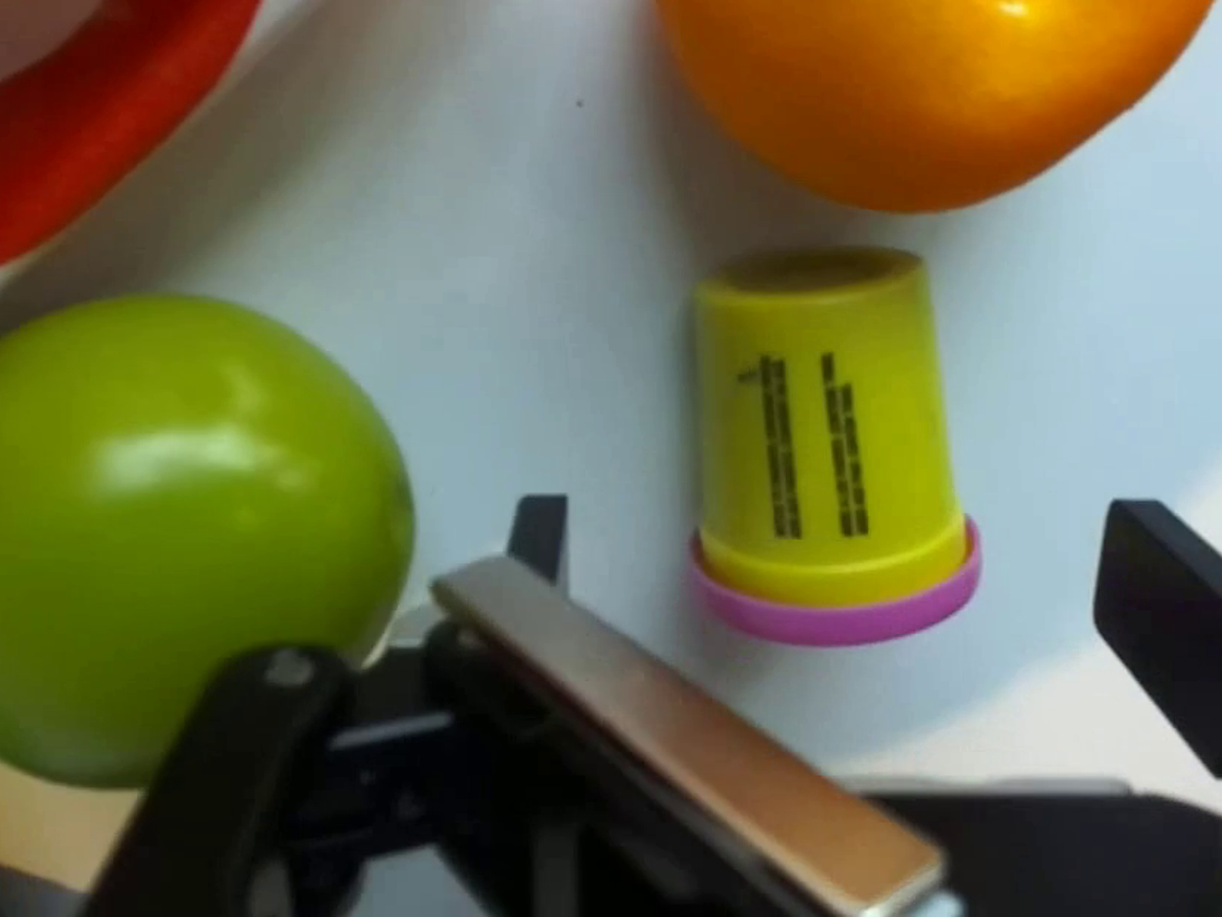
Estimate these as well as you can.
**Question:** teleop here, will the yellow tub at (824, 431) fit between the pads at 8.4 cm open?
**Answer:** yep

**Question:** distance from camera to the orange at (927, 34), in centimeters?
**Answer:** 12.4 cm

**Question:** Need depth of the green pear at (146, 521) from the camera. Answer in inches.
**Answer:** 5.2 in

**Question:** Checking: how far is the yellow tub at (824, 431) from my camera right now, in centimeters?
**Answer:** 17.1 cm

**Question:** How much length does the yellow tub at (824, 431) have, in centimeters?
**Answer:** 6.0 cm

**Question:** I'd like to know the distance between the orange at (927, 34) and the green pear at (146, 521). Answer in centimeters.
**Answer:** 10.9 cm

